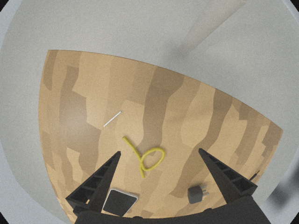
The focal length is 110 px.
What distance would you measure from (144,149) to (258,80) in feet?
4.419

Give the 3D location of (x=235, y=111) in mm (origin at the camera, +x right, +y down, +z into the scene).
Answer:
(174, 0, 180)

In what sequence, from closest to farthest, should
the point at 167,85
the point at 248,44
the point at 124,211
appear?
the point at 167,85
the point at 124,211
the point at 248,44

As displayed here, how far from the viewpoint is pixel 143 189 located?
0.217 m

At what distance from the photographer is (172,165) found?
7.98 inches

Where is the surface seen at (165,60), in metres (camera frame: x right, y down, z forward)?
(0.119, -0.382, 0.761)

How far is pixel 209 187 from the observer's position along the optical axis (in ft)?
0.715

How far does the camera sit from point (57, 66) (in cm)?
16.9

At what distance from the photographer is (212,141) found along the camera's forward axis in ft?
0.631

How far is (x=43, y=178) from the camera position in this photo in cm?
109.1

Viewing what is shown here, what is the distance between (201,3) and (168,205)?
1441 mm

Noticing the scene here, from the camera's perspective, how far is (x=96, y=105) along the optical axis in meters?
0.183

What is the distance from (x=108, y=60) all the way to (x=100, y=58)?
1.8 cm

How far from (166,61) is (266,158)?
0.816m

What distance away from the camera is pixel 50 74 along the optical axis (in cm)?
17.2

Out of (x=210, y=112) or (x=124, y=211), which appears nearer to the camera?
(x=210, y=112)
